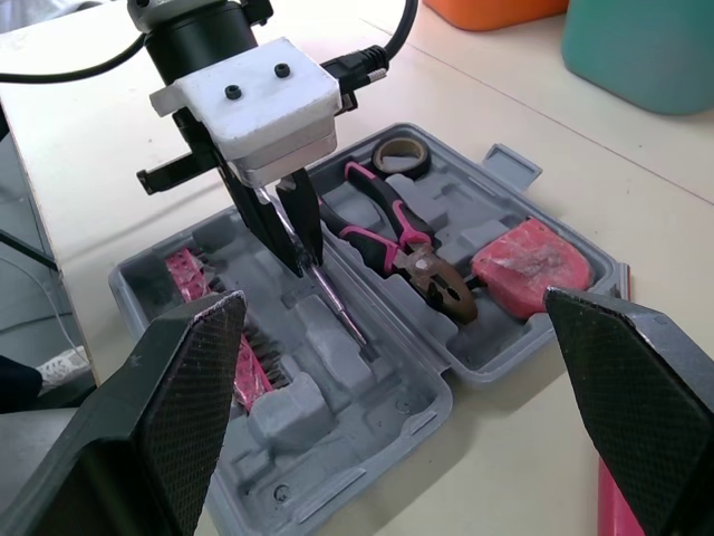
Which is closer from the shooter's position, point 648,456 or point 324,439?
point 648,456

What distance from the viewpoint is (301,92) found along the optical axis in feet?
0.488

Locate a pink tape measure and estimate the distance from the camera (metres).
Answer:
(529, 266), 0.252 metres

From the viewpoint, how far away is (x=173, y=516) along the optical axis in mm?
63

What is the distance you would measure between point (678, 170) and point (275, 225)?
0.298m

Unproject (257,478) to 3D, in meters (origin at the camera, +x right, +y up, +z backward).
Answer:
(-0.046, -0.094, -0.196)

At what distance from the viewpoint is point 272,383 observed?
0.746 ft

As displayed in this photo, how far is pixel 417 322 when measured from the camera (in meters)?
0.238

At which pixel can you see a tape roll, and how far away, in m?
[399, 158], 0.335 m

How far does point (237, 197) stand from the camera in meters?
0.228

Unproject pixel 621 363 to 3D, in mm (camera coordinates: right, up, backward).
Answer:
(44, -16, -72)

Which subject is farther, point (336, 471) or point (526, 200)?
point (526, 200)

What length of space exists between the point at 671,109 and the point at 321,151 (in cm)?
34.7

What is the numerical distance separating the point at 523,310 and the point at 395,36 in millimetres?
155

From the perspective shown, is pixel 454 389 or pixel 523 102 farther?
pixel 523 102

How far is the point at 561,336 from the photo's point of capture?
0.310ft

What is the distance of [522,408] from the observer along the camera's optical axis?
213 millimetres

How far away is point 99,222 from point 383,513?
29.7 cm

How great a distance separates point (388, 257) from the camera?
0.863 ft
